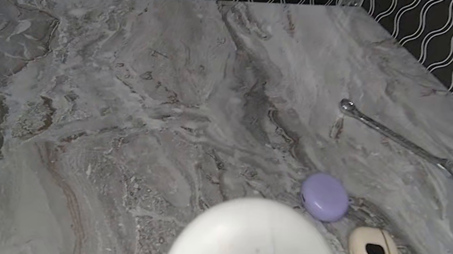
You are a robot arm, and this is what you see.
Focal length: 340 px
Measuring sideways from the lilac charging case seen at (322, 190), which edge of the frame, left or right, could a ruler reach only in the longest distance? left
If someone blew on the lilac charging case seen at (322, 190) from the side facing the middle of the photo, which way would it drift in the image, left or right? right
